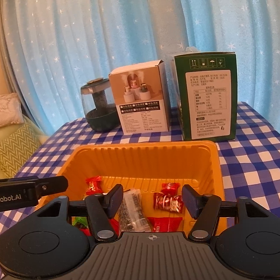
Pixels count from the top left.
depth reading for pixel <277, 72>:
0.414 m
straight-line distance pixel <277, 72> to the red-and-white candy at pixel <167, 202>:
0.640 m
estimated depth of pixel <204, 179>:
0.234 m
